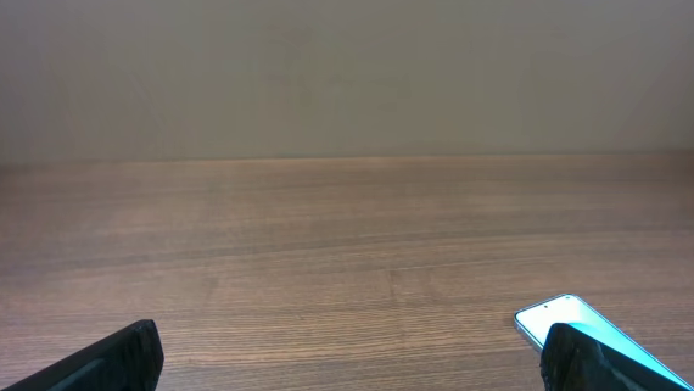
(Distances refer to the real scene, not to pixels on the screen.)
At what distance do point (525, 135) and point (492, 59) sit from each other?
143mm

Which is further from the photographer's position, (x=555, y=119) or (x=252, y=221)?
(x=555, y=119)

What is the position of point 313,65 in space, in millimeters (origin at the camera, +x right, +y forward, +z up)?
(-47, 562, 184)

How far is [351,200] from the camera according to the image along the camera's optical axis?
0.507 m

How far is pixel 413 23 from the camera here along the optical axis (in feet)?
1.783

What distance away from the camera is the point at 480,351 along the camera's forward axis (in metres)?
0.299

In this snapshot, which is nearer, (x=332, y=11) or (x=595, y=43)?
(x=332, y=11)

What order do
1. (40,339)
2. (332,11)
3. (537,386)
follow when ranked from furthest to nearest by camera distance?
(332,11), (40,339), (537,386)

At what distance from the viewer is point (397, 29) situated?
547 millimetres

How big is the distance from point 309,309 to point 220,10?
0.408 meters

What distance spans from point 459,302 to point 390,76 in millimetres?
356

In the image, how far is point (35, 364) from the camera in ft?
0.948

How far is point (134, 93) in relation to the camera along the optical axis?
1.851ft

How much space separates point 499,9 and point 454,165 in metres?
0.226

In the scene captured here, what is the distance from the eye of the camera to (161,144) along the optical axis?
602mm

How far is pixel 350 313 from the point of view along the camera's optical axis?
13.14 inches

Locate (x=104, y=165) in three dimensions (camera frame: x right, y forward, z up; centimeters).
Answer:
(-36.0, 59.3, 4.5)

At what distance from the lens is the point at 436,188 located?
536mm

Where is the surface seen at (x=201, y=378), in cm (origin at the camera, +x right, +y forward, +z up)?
(-10.3, 28.0, -13.0)

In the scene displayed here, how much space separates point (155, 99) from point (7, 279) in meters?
0.296

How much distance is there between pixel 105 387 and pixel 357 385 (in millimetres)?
228

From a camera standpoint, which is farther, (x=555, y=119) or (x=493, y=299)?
(x=555, y=119)

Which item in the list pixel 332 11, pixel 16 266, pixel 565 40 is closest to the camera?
pixel 16 266
